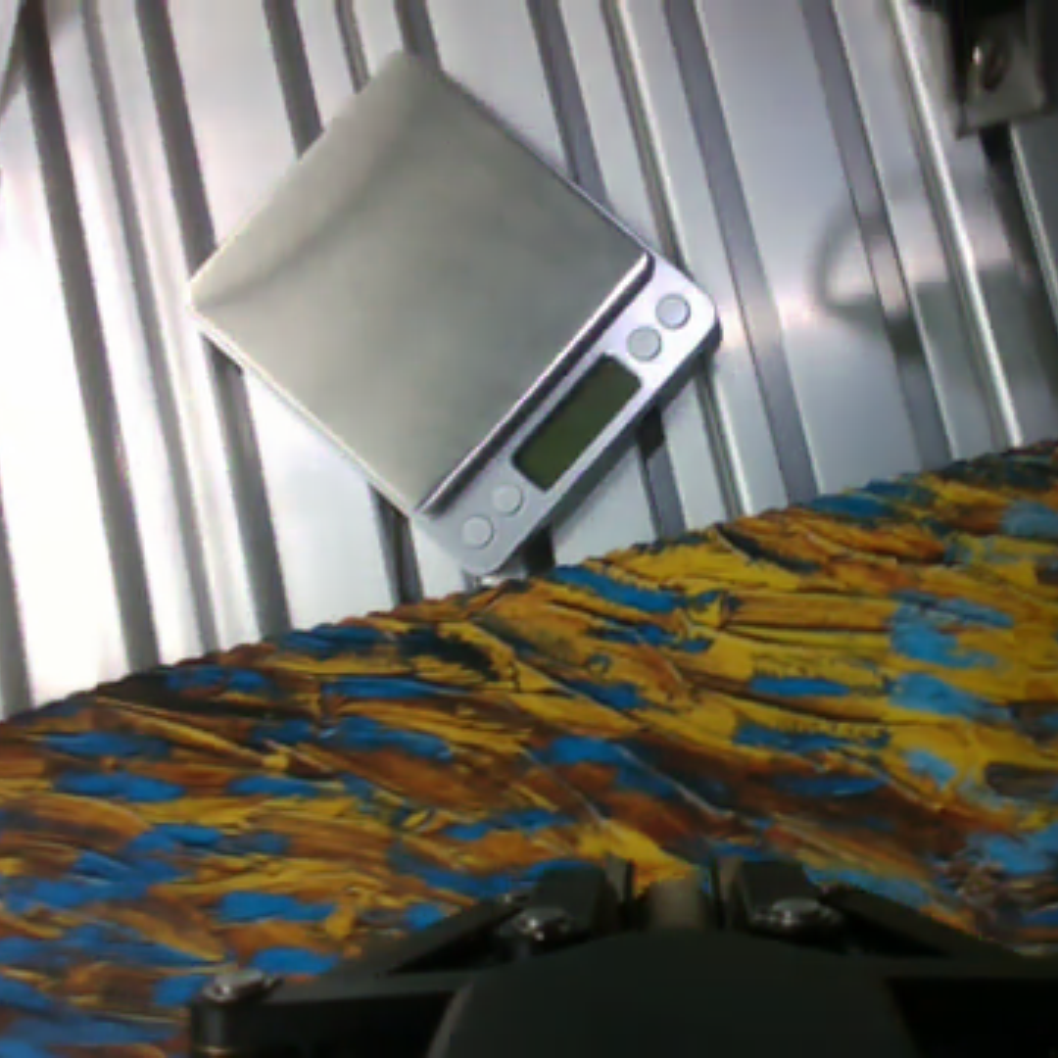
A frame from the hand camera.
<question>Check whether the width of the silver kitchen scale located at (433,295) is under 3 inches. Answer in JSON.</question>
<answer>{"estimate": false}</answer>
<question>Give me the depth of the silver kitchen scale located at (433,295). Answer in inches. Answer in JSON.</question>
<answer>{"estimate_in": 15.0}</answer>
